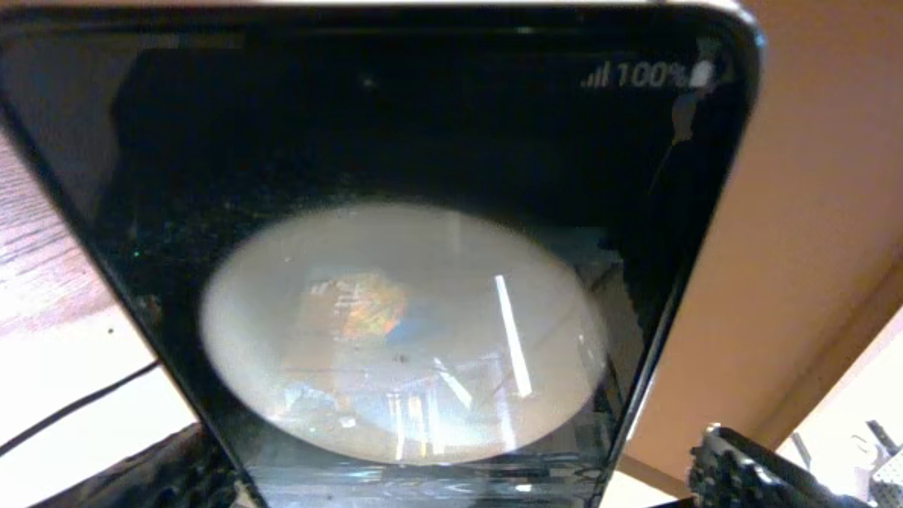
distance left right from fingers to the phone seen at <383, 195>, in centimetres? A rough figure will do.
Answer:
I need to move sideways to line up with the phone seen at <383, 195>, and the move is 1 cm to the left.
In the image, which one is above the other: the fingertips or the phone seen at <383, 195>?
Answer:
In the image, the phone seen at <383, 195> is above the fingertips.
